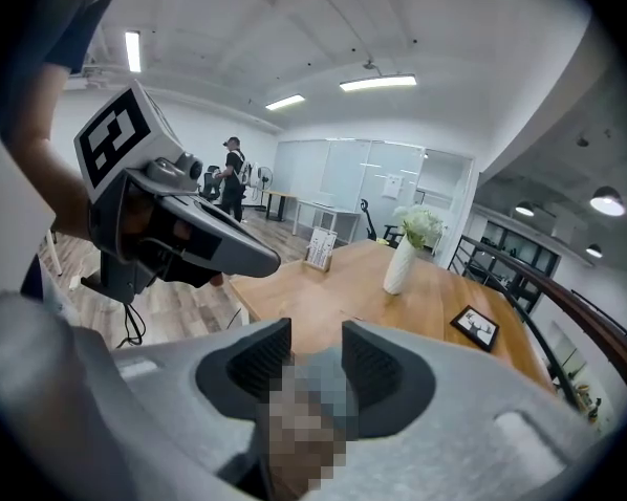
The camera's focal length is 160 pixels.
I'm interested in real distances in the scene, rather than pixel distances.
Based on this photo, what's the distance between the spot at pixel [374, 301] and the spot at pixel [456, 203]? 3.8 metres
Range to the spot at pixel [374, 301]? 0.5 metres
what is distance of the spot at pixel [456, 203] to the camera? 2.6 metres
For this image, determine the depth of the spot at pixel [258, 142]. 4.3 metres
